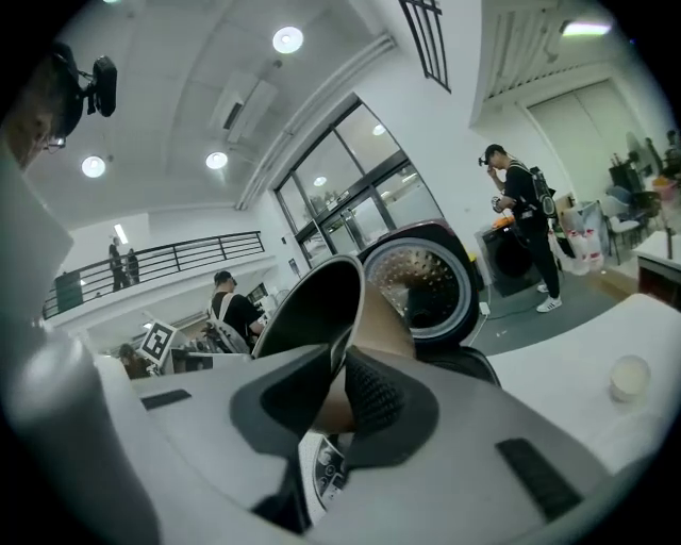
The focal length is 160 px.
1. Would the lid at (419, 278) be more than 60 centimeters from the camera in this shot? Return JSON.
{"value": false}
2. From this vantage point, how far off is the surface at (236, 219) (centimetres)? Return JSON.
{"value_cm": 465}
3. The surface at (483, 286) is how far from the camera (centimetres)? Return JSON.
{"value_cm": 201}
